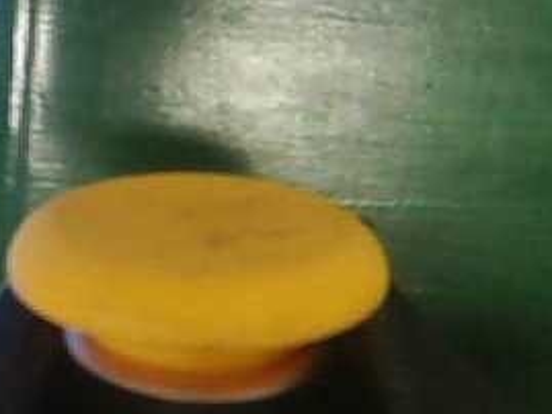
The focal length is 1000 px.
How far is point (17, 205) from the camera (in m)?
0.17
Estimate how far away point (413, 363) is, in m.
0.10
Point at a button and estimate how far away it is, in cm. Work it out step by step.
Location: (193, 285)
Edges: (11, 285), (386, 285)
Span in the image = 386 − 11 = 375 px
Physical span ≈ 4.2 cm
Depth = focal length × physical span / span in the image = 1000 × 4.2 / 375 = 11.2 cm
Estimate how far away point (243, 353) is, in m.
0.10
